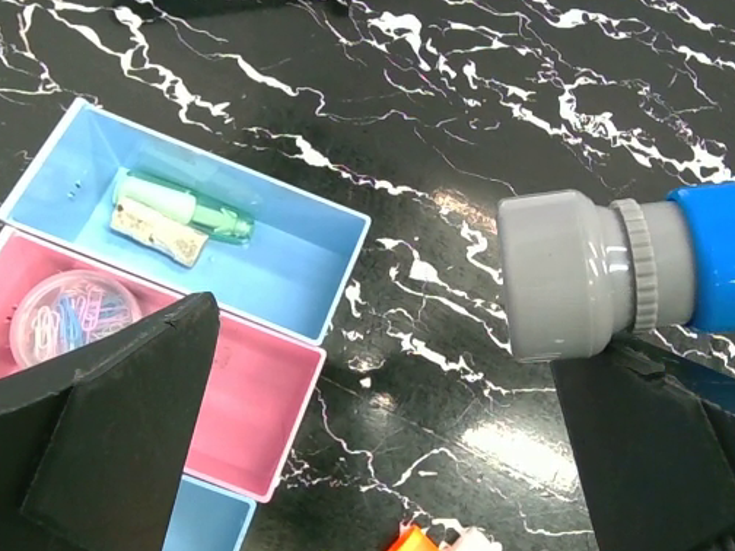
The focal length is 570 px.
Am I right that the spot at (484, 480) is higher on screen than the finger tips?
nope
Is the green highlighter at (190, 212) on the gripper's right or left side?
left
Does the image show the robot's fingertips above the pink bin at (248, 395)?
yep
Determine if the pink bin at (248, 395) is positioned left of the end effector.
yep
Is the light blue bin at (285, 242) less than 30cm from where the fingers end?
yep
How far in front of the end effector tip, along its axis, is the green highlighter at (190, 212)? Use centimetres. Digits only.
15.3
